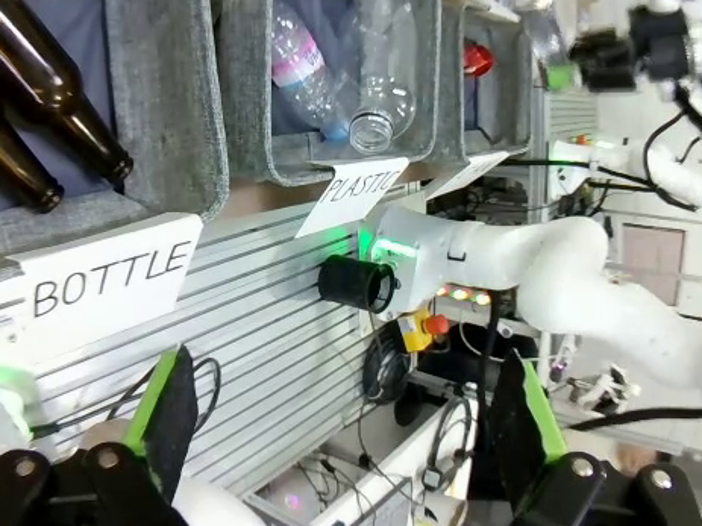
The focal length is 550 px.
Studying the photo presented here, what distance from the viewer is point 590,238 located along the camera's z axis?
2.682 ft

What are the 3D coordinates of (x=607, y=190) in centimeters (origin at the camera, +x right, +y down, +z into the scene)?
(119.2, -32.3, 235.4)

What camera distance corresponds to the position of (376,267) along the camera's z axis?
2.893ft

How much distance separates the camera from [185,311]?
2.257 ft

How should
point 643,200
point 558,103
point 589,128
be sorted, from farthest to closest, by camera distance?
point 643,200 → point 589,128 → point 558,103

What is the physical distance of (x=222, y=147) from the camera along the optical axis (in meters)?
0.374

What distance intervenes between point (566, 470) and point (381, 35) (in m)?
0.628

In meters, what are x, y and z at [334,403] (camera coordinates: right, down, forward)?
(-0.028, 0.262, 1.002)

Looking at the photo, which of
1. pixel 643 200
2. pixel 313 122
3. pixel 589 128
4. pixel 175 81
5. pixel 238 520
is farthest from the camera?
pixel 643 200

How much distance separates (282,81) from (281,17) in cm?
6.5

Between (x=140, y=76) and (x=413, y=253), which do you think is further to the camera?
(x=413, y=253)

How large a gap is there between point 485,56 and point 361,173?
1.425 feet

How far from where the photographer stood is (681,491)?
0.088 meters

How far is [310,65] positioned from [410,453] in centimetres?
81.0

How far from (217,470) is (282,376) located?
0.603ft

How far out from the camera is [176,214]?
0.359 metres

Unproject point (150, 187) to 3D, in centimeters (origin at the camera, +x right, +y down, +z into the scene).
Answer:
(-15.8, -5.9, 41.2)

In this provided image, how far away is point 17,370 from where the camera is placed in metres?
0.495

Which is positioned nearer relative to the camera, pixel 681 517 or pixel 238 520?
pixel 681 517

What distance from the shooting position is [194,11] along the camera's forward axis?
1.150 feet

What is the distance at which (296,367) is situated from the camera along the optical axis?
0.892m

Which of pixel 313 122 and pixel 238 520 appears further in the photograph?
pixel 313 122

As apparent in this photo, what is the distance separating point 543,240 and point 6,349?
76.0cm
